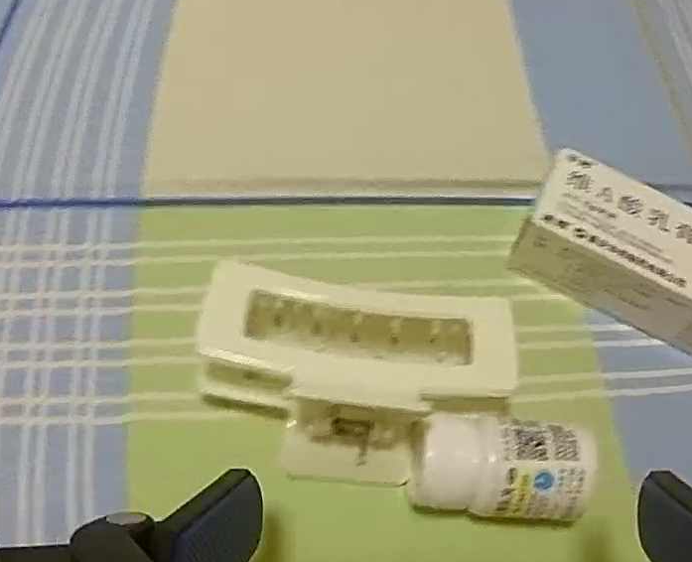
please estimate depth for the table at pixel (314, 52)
Its depth is about 282 millimeters.
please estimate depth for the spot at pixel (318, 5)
Its depth is about 298 millimeters.
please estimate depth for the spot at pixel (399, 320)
Its depth is about 200 millimeters.
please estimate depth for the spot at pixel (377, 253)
Its depth is about 240 millimeters.
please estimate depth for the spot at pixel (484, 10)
Its depth is about 309 millimeters.
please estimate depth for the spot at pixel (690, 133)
Its depth is about 289 millimeters.
